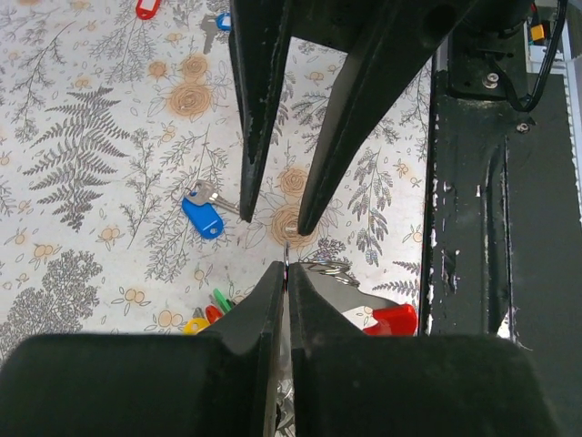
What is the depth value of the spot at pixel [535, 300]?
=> approx. 10.5 inches
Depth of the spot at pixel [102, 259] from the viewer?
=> approx. 11.8 inches
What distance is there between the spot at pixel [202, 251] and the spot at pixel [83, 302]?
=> approx. 4.1 inches
